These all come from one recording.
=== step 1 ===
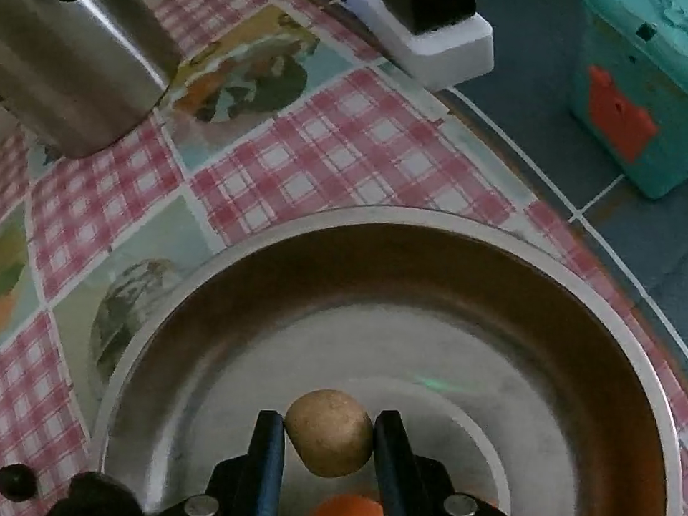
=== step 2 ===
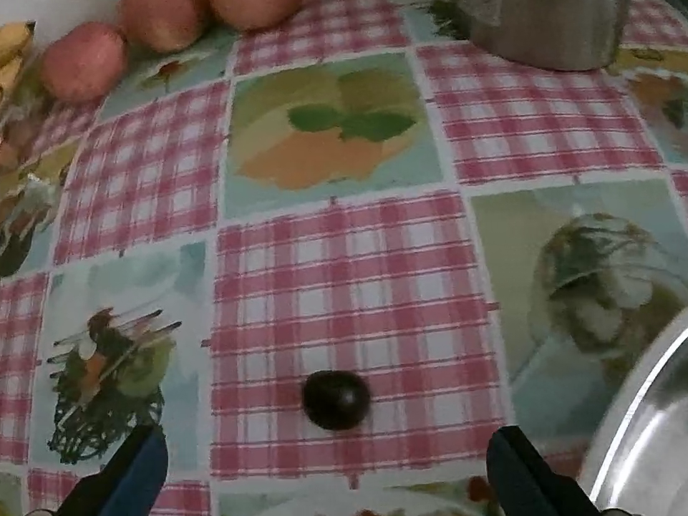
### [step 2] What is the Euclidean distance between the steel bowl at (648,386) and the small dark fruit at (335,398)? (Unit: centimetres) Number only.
11.3

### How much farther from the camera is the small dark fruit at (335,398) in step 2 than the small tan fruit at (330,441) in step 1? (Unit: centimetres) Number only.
4.0

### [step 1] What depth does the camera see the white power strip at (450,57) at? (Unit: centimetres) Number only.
18.9

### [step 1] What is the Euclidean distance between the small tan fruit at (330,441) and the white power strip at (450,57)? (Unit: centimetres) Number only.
19.0

